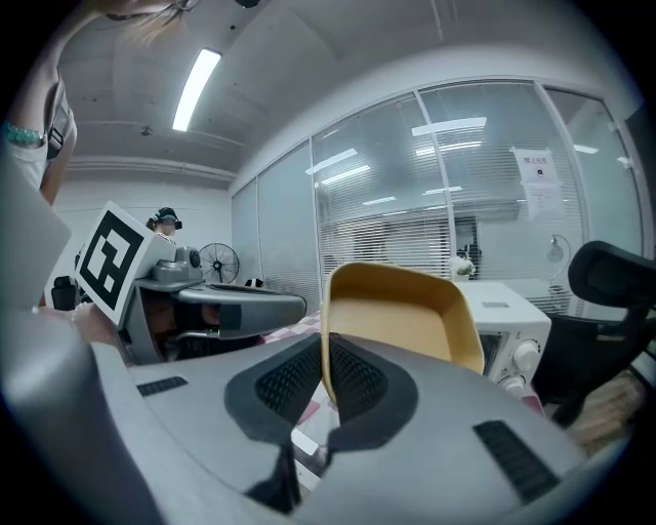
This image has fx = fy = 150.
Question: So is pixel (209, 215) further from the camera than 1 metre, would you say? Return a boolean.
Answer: true

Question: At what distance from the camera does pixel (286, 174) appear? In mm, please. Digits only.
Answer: 1639

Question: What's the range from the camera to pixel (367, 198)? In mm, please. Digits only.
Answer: 1115

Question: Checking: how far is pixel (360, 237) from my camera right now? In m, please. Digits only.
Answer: 1.181

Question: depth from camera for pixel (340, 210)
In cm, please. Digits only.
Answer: 126.2

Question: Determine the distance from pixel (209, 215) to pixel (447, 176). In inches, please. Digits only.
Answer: 135.2

